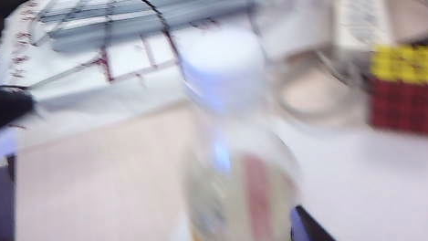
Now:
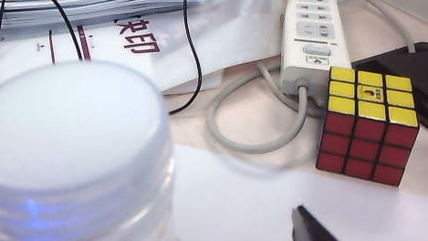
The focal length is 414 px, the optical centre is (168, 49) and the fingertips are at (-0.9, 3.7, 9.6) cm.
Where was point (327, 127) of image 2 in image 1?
[376, 92]
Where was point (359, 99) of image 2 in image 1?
[402, 71]
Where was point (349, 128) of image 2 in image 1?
[394, 92]
